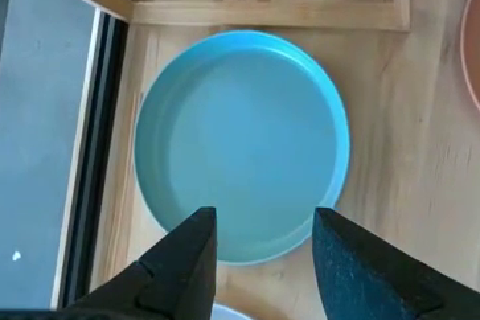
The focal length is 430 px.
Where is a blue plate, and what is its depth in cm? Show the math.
Position in the image: (242, 143)
Edges: (148, 91), (338, 199)
Size in the image = sqrt((338 - 148)^2 + (199 - 91)^2) = 219 px
Real size: about 18.6 cm
Distance = focal length * real size / size in the image = 430 * 18.6 / 219 = 36.5 cm
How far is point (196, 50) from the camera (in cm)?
36.4
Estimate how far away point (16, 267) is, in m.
1.633
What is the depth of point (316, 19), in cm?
33.8
